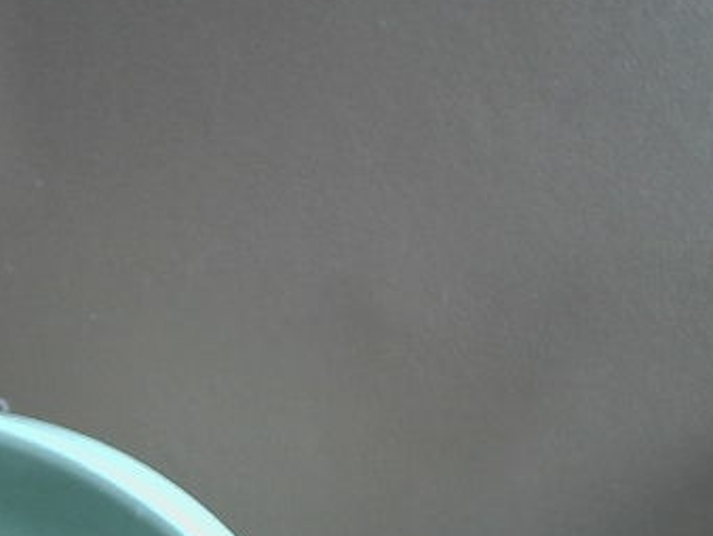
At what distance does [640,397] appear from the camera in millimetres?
188

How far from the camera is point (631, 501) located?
0.19 m

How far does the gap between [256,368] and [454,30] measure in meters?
0.07

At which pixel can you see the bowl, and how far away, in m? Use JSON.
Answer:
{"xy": [17, 482], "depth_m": 0.173}

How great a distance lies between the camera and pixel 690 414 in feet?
0.62

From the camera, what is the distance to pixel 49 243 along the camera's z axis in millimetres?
178

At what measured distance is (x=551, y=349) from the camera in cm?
18.6

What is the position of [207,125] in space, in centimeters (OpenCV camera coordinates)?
(-2.7, -2.6, 17.7)

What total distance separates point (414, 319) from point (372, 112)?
0.128 feet

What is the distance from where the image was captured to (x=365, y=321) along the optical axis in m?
0.18

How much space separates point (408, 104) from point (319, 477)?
7.2 cm

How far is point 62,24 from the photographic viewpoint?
174 millimetres

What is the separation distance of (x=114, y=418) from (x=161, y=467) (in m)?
0.01

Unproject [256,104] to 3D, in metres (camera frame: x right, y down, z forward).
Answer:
(-0.018, -0.030, 0.178)

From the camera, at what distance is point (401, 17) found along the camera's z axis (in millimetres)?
178
